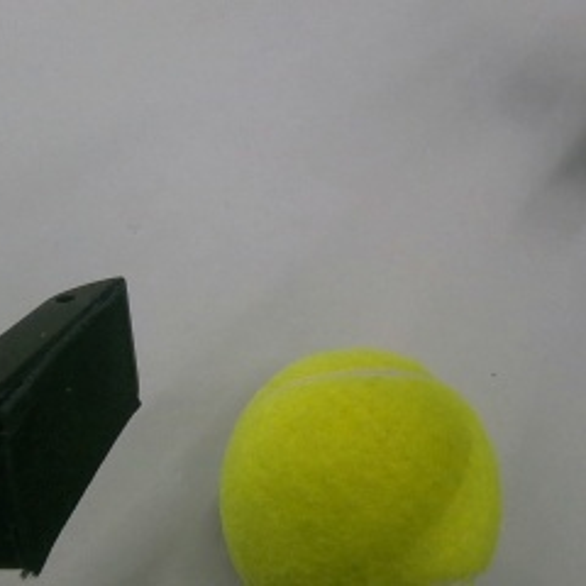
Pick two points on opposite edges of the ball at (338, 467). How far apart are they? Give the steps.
True span ≈ 5.8 cm
Edges: (223, 467), (496, 467)
Span in pixels = 496 - 223 = 273 px
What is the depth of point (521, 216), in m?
0.236
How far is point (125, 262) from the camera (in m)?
0.176
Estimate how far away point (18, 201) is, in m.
0.178
